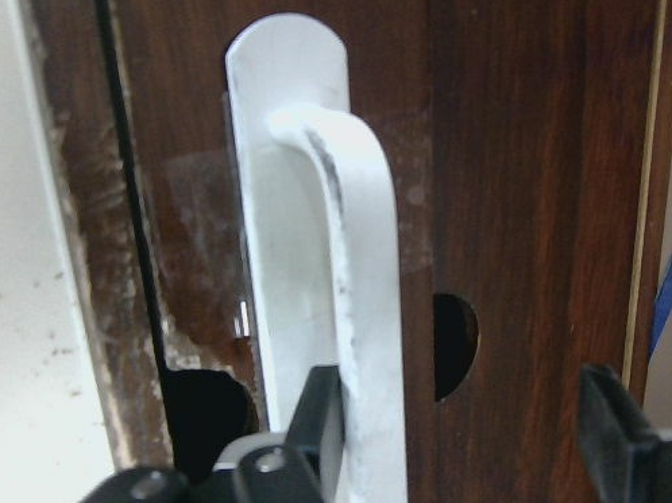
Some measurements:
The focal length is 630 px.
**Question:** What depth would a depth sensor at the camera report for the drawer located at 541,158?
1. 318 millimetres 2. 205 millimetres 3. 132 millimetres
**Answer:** 2.

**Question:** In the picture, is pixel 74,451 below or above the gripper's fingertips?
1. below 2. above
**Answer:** 1.

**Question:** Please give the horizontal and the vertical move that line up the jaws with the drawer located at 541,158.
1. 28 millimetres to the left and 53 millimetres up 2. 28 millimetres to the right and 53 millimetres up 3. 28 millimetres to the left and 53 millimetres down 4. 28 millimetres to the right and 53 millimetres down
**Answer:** 2.

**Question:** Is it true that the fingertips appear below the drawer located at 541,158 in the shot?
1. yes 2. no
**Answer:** 1.

